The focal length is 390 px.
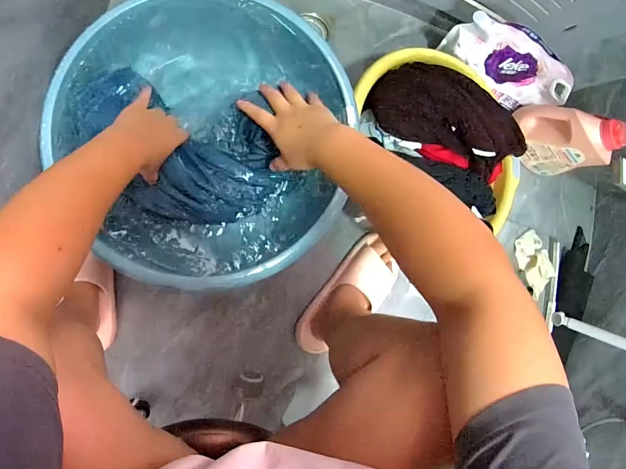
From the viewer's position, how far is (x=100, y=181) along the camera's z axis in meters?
0.283

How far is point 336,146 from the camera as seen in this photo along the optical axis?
395 millimetres

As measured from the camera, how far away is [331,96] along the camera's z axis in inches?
21.70

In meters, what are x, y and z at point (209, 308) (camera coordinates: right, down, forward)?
(-0.187, 0.137, 0.678)

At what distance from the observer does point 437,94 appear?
2.030 feet

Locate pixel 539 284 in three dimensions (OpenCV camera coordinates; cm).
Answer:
(63.6, 12.4, 91.9)

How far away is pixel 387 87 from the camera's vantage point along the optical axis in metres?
0.627

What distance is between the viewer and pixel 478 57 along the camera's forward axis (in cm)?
68.3

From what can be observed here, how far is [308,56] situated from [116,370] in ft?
2.186

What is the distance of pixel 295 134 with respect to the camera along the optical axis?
435 mm

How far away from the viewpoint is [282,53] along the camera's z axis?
553mm

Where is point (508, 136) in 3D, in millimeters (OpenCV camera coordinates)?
(362, -168, 612)

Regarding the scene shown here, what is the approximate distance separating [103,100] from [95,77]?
0.040m

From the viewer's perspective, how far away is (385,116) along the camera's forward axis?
641mm

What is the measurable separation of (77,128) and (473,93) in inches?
25.52
